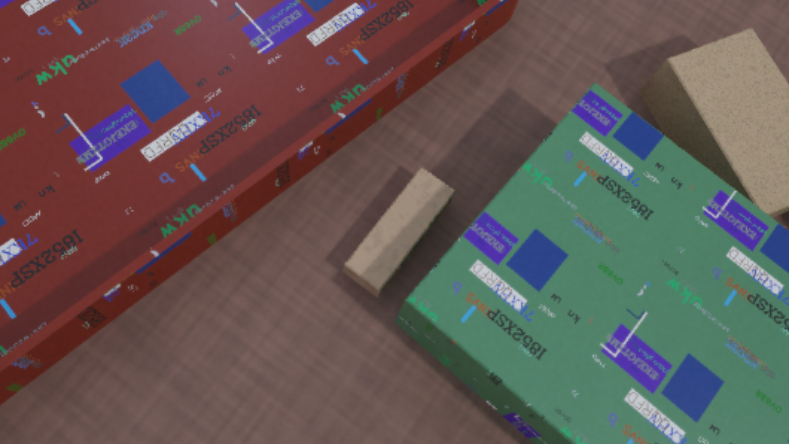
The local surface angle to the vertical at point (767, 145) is 90°.
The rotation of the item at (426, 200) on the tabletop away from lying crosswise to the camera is 54°.
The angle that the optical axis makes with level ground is 71°.
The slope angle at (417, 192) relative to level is 0°.
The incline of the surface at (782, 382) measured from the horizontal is 0°.
